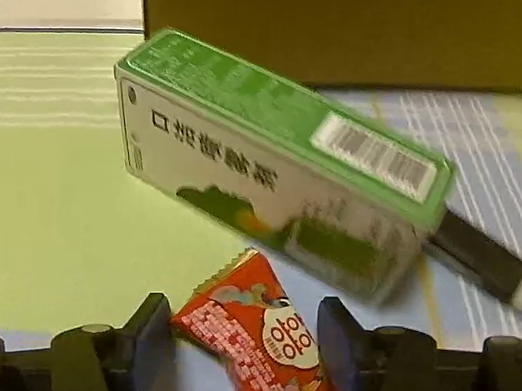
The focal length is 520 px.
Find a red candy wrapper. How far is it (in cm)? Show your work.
Position in the image: (242, 315)
Opposite edges: (233, 384), (308, 331)
Size in pixels = sqrt((308 - 233)^2 + (384 - 331)^2) = 92 px
Real size: about 2.7 cm
Distance from the camera = focal length * real size / size in pixels = 520 * 2.7 / 92 = 15.3 cm
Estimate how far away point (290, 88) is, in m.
0.167
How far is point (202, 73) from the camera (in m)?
0.168
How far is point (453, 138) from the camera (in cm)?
24.3
